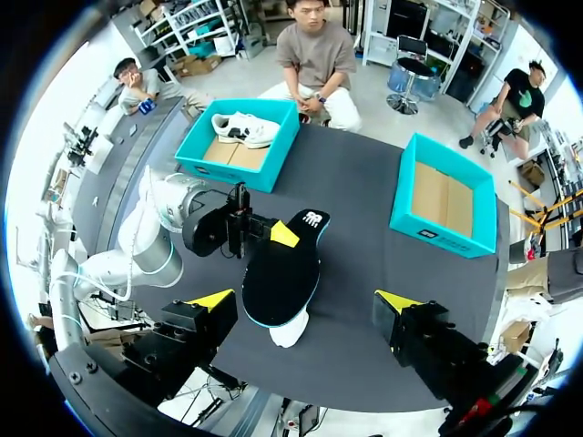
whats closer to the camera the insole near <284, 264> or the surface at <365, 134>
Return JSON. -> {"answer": "insole near <284, 264>"}
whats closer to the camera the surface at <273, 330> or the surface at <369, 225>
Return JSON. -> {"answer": "surface at <273, 330>"}
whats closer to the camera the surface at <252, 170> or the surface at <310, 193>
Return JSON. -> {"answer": "surface at <252, 170>"}
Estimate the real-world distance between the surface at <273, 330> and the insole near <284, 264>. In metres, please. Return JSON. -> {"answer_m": 0.346}
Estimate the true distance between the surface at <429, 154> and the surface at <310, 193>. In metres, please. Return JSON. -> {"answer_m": 0.455}
